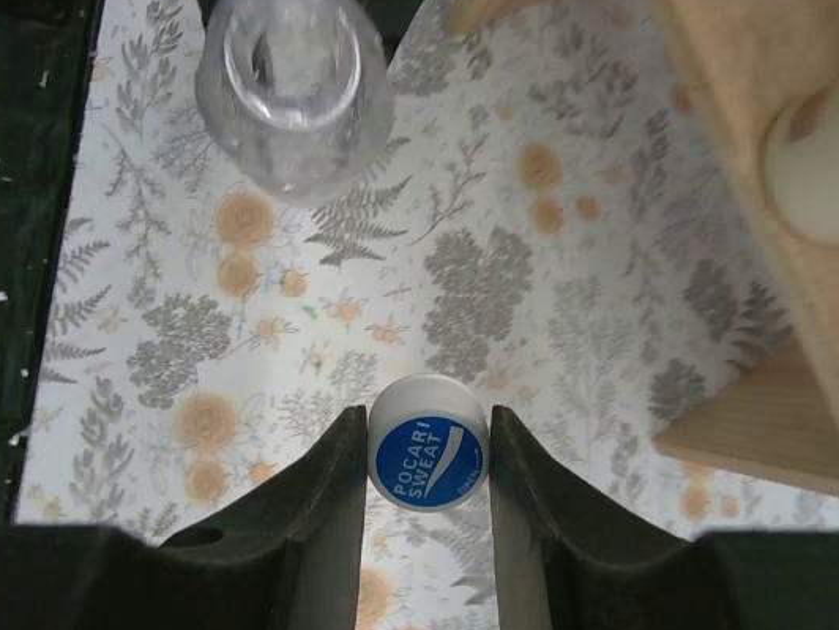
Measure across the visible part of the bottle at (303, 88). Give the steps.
True size ≈ 5.6 cm
Endpoints: (196, 88), (390, 88)
Size in the image = 390 − 196 = 194 px
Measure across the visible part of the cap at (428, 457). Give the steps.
True size ≈ 3.2 cm
Endpoints: (428, 375), (428, 510)
Size in the image = 510 − 375 = 135 px
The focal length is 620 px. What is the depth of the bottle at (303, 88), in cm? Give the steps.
Distance = focal length × true size / size in the image = 620 × 5.6 / 194 = 17.9 cm
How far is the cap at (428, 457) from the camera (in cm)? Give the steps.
Distance = focal length × true size / size in the image = 620 × 3.2 / 135 = 14.7 cm
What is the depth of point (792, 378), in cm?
50.3
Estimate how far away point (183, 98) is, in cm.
43.6
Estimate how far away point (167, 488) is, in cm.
42.8
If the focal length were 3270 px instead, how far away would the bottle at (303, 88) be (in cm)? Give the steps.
Distance = focal length × true size / size in the image = 3270 × 5.6 / 194 = 94.4 cm
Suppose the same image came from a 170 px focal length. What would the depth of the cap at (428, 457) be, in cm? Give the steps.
Distance = focal length × true size / size in the image = 170 × 3.2 / 135 = 4.0 cm
